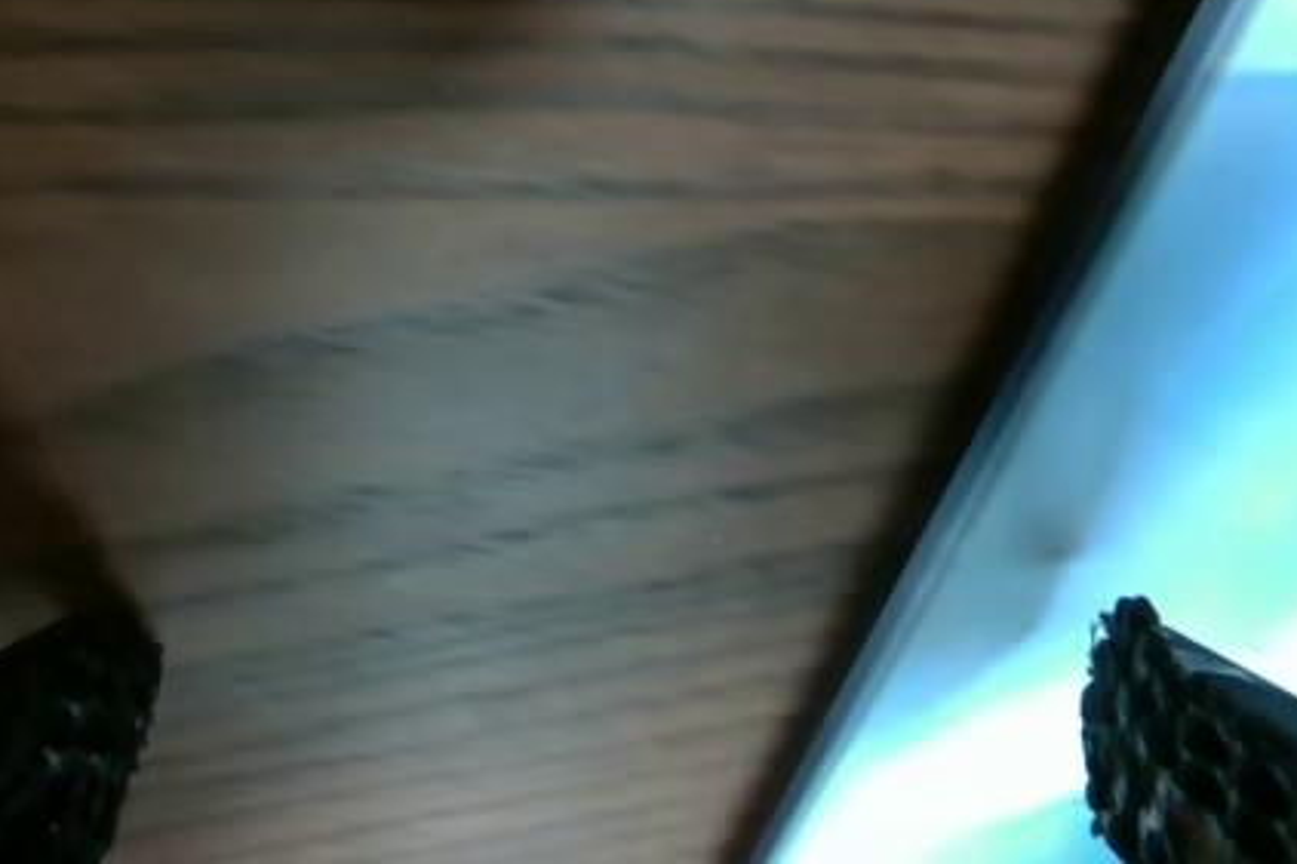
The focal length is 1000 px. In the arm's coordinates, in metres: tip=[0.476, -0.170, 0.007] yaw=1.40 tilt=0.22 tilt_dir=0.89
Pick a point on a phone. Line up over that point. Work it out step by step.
Phone: pixel (1292, 432)
Spot straight below the gripper: (601, 583)
Gap right in the image ≈ 0.073 m
Gap up in the image ≈ 0.015 m
Image right, in the arm's axes = (cos(yaw), sin(yaw)) = (cos(1.40), sin(1.40)) = (0.170, 0.985)
Image up, in the arm's axes = (-sin(yaw), cos(yaw)) = (-0.985, 0.170)
Move = gap right × image right + gap up × image up = 0.073 × (0.170, 0.985) + 0.015 × (-0.985, 0.170) = (-0.002, 0.074) m
Target = tip + move = (0.476, -0.170) + (-0.002, 0.074) = (0.474, -0.096) m
Distance to move = √((-0.002)² + 0.074²) = 0.074 m
Lined up to begin with (within 0.02 m)? 0.074 ≥ 0.02, so no
